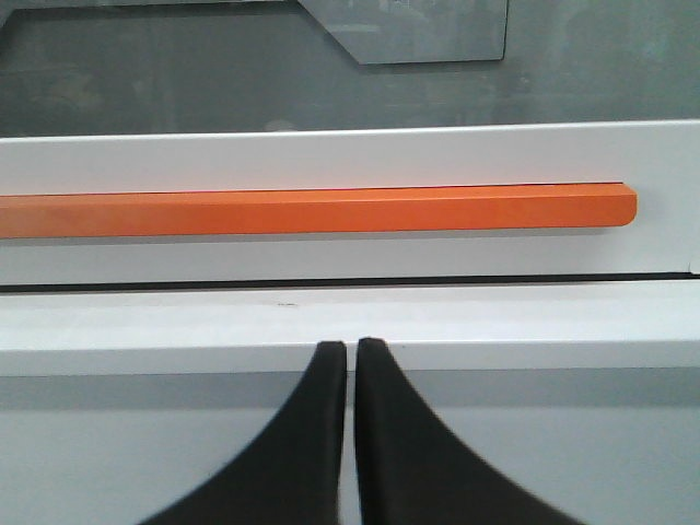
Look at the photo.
measured fingertip distance to the orange bar: 10 inches.
